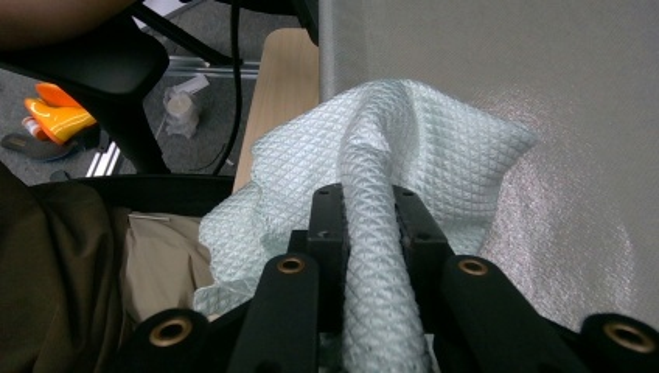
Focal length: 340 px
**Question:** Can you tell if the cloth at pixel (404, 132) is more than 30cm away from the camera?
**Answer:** No.

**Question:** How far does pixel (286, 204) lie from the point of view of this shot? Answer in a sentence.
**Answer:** The z-distance from the camera to pixel (286, 204) is 15.6cm.

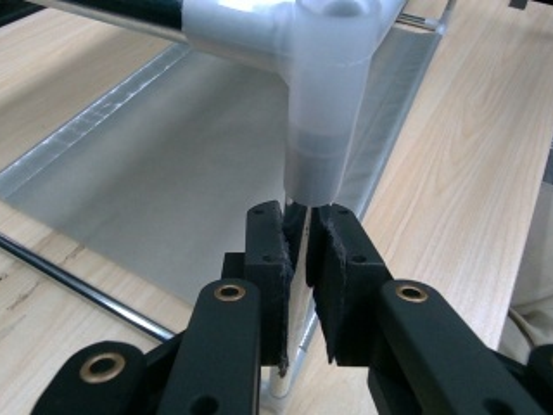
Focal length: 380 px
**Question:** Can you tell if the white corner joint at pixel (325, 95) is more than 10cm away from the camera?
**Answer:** No.

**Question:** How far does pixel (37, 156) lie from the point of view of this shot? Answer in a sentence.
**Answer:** The z-distance from the camera to pixel (37, 156) is 31.6cm.

